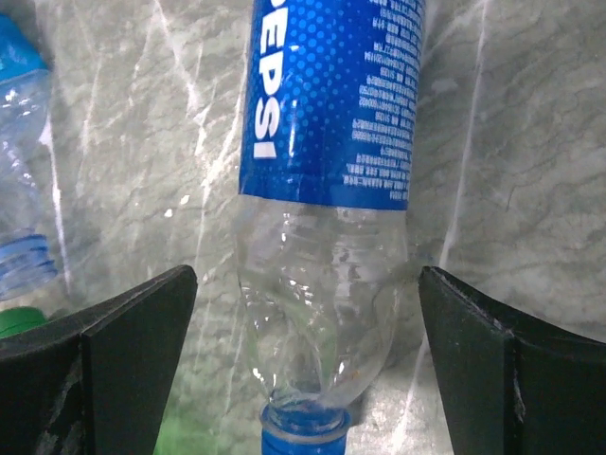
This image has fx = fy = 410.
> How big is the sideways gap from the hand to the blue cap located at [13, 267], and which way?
Left by 13.4 centimetres.
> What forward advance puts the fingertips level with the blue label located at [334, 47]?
2.2 centimetres.
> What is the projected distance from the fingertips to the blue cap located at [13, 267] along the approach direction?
2.1 centimetres.
